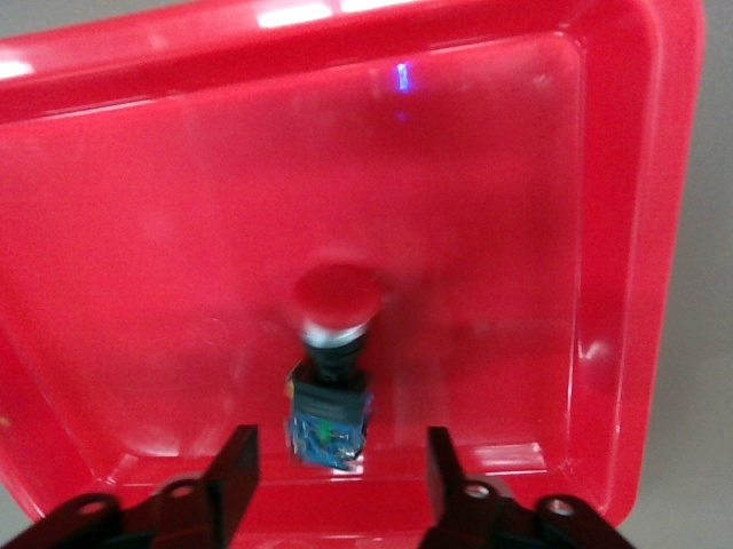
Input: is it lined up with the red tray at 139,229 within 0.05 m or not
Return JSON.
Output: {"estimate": false}
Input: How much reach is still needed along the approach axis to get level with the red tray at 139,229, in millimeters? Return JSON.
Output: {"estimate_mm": 46}
